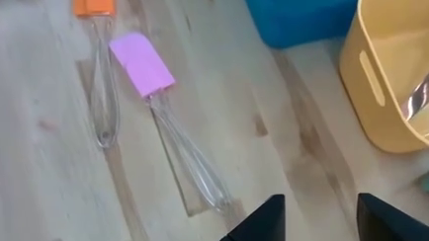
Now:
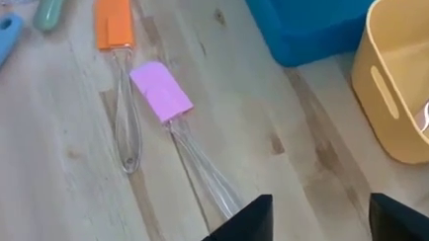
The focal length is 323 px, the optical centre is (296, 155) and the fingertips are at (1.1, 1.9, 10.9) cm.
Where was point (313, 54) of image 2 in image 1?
[302, 37]
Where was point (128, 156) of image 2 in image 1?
[104, 130]
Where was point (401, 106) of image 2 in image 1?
[388, 93]
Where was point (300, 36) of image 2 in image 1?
[289, 15]
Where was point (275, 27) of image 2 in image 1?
[264, 5]
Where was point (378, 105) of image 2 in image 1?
[364, 91]
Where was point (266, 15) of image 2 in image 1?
out of view
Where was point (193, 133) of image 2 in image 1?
[174, 110]
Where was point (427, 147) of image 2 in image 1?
[412, 136]
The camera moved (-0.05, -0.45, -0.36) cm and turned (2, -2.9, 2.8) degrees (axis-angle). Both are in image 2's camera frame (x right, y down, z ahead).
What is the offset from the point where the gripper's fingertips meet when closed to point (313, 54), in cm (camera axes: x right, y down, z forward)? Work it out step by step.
Match in image 1: (302, 37)
Lens distortion: small
With the camera's turn undone = (302, 37) rotated by (-2, 2.9, -2.8) degrees = (313, 49)
Disparity in y = 49 - 54 = -5 px, too small to triangulate
Estimated depth ≈ 30.7 cm
Right of the camera = (x - centre x) · depth / focal length = (313 - 296) · 30.7 / 323 = 1.6 cm
Down from the camera = (y - centre y) · depth / focal length = (54 - 155) · 30.7 / 323 = -9.6 cm
From the fingertips = (right, down, depth) - fingertips = (1.6, -9.6, 30.7) - (1.1, 1.9, 10.9) = (0.5, -11.5, 19.8) cm
Between the fingers? no
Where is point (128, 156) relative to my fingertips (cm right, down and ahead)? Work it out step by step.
Match in image 1: (104, 130)
Lens distortion: small
With the camera's turn undone = (104, 130) rotated by (-2, 2.9, -2.8) degrees = (125, 151)
Disparity in y = 151 - 156 = -5 px, too small to triangulate
Estimated depth ≈ 26.9 cm
Right of the camera ≈ -14.2 cm
Down from the camera ≈ 0.1 cm
From the fingertips = (right, down, depth) - fingertips = (-14.2, 0.1, 26.9) - (1.1, 1.9, 10.9) = (-15.3, -1.8, 16.0) cm
Between the fingers? no
